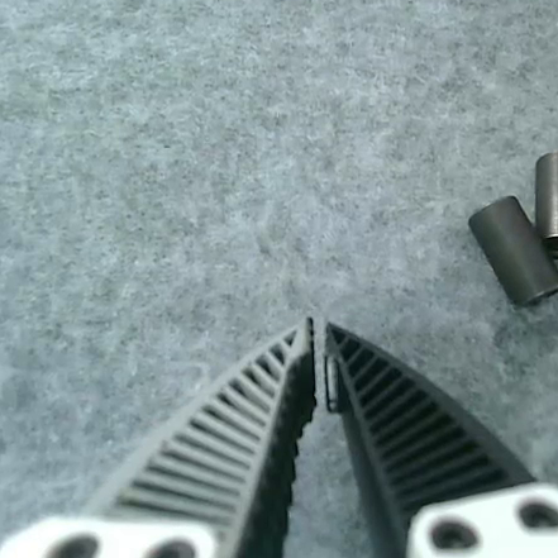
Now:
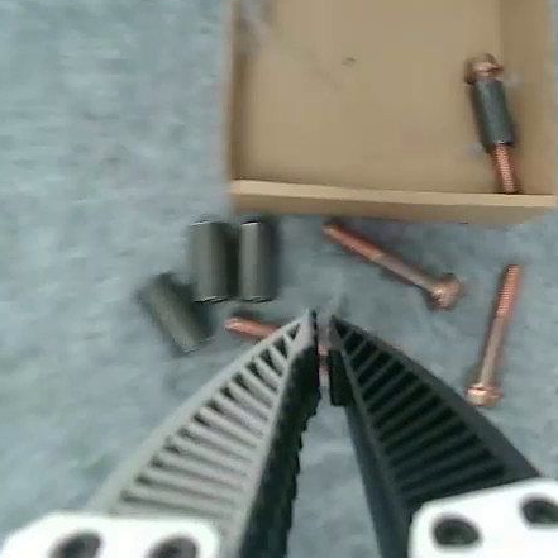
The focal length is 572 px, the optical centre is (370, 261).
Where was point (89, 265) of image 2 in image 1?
[416, 183]
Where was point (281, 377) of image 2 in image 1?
on the gripper
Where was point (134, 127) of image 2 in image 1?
[476, 62]
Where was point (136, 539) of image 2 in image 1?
on the gripper
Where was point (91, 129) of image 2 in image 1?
[435, 53]
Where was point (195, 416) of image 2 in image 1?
on the gripper
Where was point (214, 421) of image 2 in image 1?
on the gripper
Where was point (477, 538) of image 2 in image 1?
on the gripper
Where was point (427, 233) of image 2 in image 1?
out of view
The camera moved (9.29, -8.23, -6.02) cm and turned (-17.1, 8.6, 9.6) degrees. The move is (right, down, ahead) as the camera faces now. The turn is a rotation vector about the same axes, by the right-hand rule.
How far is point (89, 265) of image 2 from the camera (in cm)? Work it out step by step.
In image 1: (416, 183)
Lens distortion: small
Corrected for the turn = (416, 183) rotated by (17.1, -8.6, -9.6) degrees = (300, -4)
Disparity in y = -4 − 265 = -269 px
Pixels from centre = -4 − 261 = -265 px
Depth = (focal length × move down − pixels from centre × move ahead) ÷ disparity = (572 × (-8.23) − (-265) × (-6.02)) ÷ (-269) = (-4707.56 − 1595.3) ÷ (-269) = -6302.86 ÷ (-269) = 23.4 cm
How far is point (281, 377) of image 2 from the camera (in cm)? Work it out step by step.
In image 1: it moves with the camera, so can't triangulate
Depth ≈ 11.1 cm
